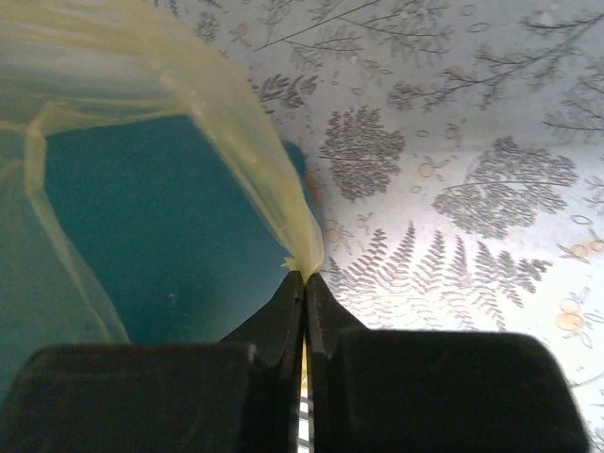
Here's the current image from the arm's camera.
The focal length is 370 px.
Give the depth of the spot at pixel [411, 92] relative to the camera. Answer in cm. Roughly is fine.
23 centimeters

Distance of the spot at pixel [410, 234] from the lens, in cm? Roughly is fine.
24 centimeters

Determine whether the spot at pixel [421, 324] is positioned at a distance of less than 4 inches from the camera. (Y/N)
N

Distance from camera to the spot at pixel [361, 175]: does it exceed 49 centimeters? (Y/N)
N

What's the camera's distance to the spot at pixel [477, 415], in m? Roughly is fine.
0.03 meters

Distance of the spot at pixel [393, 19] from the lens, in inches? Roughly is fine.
9 inches

